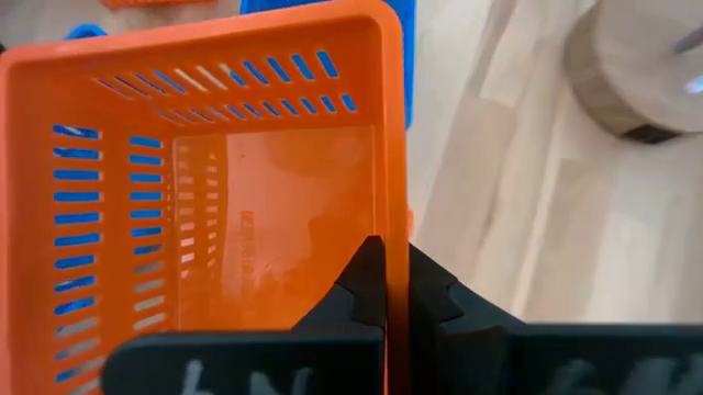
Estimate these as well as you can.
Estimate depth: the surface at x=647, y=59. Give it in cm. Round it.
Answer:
29 centimetres.
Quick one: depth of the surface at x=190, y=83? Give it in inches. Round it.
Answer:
Roughly 5 inches.
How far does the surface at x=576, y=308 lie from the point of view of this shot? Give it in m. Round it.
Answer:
That's 0.28 metres.
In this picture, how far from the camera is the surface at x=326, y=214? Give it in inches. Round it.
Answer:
Approximately 6 inches.
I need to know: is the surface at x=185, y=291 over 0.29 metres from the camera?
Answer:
No
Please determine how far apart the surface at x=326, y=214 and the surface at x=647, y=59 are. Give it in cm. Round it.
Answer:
My estimate is 31 centimetres.
